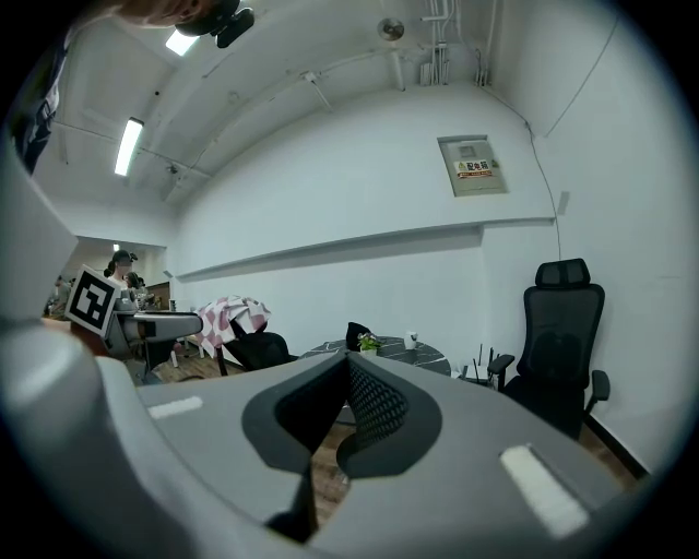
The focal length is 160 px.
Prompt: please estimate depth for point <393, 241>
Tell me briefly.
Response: Somewhere near 1.25 metres.

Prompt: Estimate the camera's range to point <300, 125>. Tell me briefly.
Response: Close to 1.42 metres.

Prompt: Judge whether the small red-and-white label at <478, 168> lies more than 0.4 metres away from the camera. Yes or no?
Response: yes

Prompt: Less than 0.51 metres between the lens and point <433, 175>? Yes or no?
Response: no

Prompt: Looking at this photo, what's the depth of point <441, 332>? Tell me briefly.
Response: Around 1.13 metres.

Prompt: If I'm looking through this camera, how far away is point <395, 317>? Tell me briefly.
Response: Looks like 1.24 metres.

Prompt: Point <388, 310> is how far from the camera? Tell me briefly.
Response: Approximately 1.26 metres.

